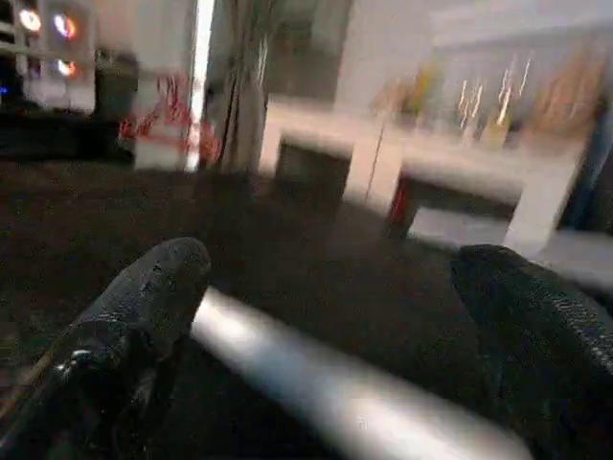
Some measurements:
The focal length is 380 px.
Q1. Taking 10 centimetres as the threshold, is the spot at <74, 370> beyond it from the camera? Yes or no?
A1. no

